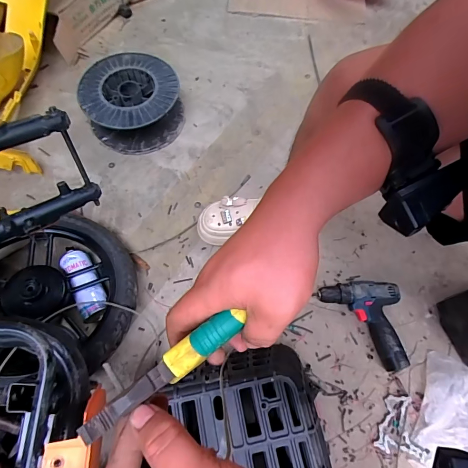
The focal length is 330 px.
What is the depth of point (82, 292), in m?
0.708
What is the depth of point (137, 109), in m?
0.868
